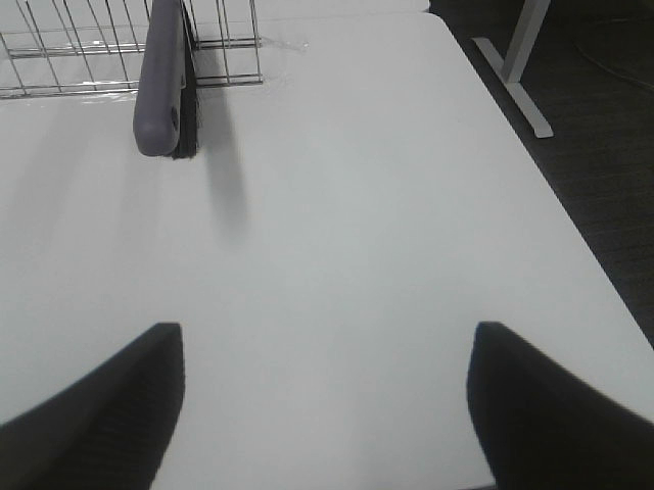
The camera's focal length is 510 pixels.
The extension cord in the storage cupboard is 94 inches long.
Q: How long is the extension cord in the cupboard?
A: 94 inches.
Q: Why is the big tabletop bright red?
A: It isn't red; it's white.
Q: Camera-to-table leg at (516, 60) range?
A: 171.5cm
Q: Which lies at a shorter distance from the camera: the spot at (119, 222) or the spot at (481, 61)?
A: the spot at (119, 222)
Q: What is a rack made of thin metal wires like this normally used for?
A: Holding or drying things.
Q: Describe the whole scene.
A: A mostly bare, white, slightly shiny tabletop fills most of the view, with a wire rack and a long dark object at the top left. Dark flooring and a pale metal leg with a flat foot show at the top right. Two dark gripper fingers reach in from the bottom corners.
